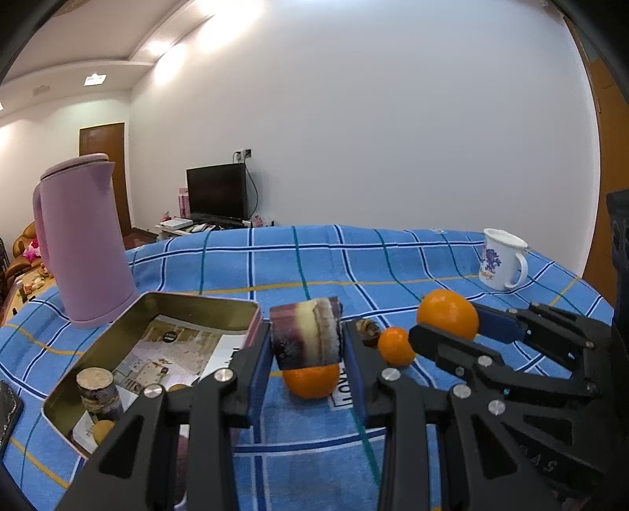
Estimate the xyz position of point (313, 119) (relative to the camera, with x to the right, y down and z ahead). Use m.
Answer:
(0.032, -0.975, 1.351)

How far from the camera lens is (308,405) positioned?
0.173 meters

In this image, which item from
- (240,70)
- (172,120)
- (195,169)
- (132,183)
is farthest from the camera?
(132,183)

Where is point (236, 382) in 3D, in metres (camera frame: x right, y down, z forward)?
(-0.025, 0.040, 0.075)

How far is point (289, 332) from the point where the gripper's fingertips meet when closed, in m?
0.026

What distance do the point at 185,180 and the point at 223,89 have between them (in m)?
1.048

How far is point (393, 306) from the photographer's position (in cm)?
30.6

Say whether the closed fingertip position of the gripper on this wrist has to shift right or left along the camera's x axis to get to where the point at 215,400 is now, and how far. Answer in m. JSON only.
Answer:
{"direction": "left", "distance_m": 0.029}

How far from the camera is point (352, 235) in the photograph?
0.422m

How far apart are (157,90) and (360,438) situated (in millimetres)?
3756

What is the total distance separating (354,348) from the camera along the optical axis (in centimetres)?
9.5

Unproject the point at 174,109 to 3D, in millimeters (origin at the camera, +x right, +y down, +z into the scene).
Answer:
(-1519, -1821, 1966)

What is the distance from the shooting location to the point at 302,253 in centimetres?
39.3

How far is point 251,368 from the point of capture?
8.2cm

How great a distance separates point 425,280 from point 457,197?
1.037 m

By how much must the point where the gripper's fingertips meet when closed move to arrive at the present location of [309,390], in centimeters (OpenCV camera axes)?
(0.1, 5.9, 3.8)

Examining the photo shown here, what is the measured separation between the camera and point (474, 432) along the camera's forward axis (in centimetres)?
4.5

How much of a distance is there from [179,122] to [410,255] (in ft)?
9.003

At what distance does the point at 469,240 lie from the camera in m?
0.446

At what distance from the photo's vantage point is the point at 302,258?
1.273 ft

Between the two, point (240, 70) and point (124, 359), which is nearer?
point (124, 359)

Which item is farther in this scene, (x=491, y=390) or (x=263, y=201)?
(x=263, y=201)

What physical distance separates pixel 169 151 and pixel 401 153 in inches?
97.96

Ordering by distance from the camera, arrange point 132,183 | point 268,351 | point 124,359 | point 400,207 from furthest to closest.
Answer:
point 132,183
point 400,207
point 124,359
point 268,351

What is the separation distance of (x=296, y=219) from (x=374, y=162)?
0.675 m

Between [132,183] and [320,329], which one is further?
[132,183]

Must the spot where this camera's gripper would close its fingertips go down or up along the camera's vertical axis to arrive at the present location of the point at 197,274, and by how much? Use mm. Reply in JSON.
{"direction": "up", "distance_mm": 25}
